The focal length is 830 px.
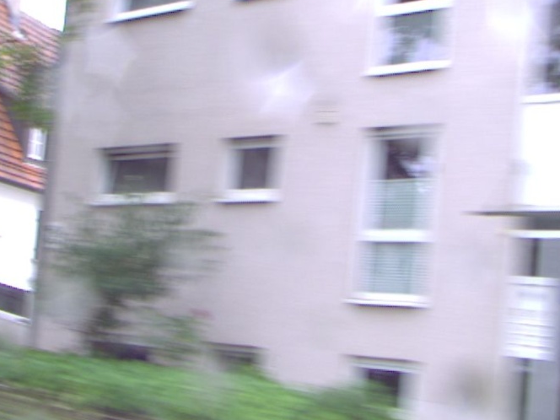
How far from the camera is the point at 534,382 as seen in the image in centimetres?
1020

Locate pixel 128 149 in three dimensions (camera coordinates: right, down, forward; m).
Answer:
(-2.26, -0.85, 12.52)

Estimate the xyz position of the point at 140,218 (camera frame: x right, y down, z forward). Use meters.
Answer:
(-1.73, 0.11, 10.28)

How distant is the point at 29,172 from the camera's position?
908 inches

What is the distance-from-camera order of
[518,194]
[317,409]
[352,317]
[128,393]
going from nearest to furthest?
[317,409] < [128,393] < [518,194] < [352,317]

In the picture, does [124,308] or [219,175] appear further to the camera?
[219,175]

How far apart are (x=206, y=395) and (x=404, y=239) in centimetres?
368

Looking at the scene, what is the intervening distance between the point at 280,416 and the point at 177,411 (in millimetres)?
921

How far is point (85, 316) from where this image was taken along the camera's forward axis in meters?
9.30

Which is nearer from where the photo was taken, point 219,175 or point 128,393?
point 128,393

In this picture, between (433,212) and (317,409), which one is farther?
(433,212)

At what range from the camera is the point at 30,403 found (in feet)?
26.1

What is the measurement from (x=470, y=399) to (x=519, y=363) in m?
0.72

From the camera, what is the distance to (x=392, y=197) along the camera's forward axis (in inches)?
405

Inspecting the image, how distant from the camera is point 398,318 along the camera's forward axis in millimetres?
9759

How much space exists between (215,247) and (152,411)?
13.3ft

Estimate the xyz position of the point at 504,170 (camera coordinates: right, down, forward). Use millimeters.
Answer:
(2468, -394, 9431)

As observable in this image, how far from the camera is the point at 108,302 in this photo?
923cm

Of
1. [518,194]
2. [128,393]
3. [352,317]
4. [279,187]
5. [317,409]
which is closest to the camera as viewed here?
[317,409]

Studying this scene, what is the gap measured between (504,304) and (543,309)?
41cm

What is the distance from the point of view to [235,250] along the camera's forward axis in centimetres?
1112

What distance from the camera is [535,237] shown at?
30.2ft

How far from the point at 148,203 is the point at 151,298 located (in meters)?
1.37
